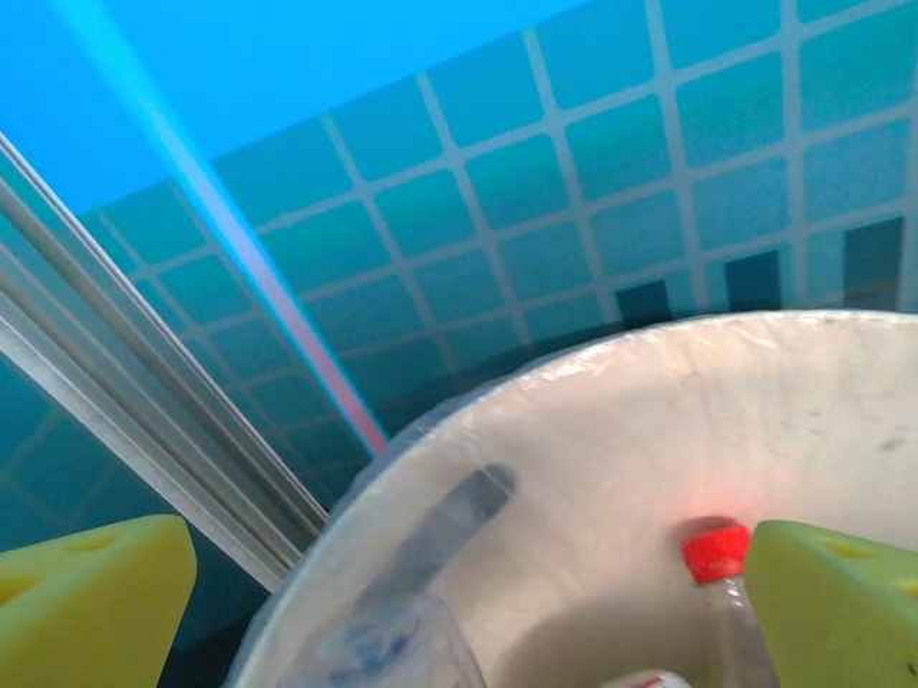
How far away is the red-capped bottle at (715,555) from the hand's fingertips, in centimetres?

Around 18.4 cm, I'd say.

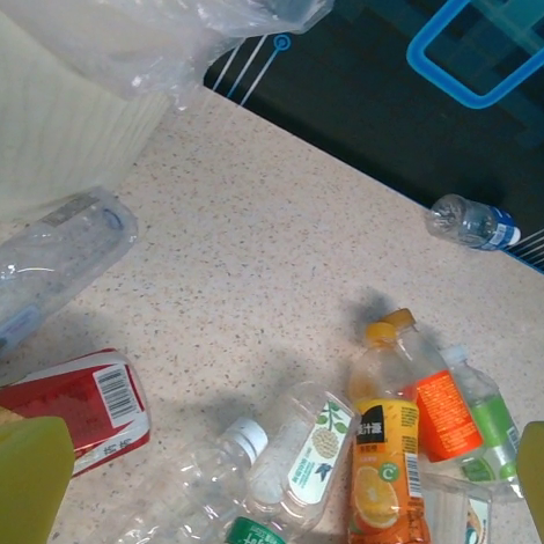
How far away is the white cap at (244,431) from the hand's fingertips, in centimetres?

Around 24.6 cm, I'd say.

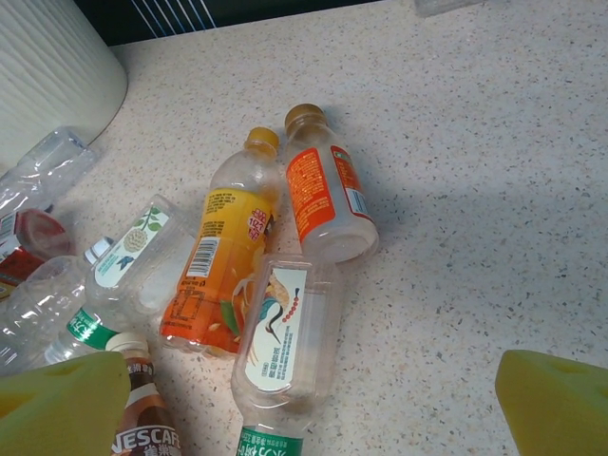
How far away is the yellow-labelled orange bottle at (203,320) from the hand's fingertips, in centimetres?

Around 17.6 cm, I'd say.

